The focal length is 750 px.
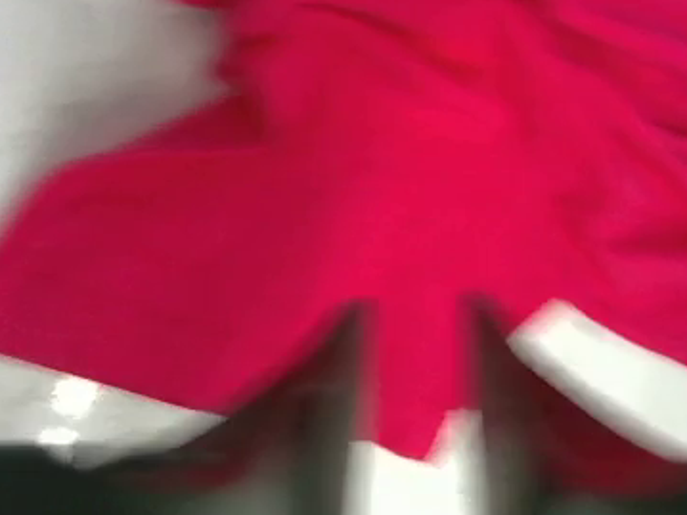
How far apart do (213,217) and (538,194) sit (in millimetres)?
131

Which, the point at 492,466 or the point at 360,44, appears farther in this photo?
the point at 360,44

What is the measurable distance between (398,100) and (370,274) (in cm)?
6.3

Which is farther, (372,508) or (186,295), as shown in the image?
(372,508)

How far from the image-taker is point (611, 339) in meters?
0.35

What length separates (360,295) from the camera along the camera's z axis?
0.27m

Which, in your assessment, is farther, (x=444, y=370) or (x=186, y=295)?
(x=444, y=370)

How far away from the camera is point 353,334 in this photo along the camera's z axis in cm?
12.4

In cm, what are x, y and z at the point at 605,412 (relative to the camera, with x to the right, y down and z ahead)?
(13.2, 7.8, 36.9)

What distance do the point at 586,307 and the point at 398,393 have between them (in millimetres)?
102

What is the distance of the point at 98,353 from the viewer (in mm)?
232

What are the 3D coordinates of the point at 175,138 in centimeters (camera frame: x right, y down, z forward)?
(-4.8, -3.4, 21.9)

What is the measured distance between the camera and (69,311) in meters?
0.23

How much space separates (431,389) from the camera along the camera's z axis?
0.985ft

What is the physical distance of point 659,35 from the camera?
0.29 m

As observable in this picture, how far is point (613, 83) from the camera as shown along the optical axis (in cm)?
29.0

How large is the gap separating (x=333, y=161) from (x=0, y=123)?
9.8 cm

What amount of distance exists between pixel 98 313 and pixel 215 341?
0.04 metres

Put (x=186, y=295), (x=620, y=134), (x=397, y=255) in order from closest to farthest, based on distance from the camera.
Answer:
1. (x=186, y=295)
2. (x=397, y=255)
3. (x=620, y=134)

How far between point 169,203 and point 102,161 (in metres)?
0.02

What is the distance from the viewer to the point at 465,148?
270mm

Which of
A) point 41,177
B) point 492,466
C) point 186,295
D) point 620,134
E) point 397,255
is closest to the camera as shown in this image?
point 492,466

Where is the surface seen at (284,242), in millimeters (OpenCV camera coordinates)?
(-19, -5, 250)
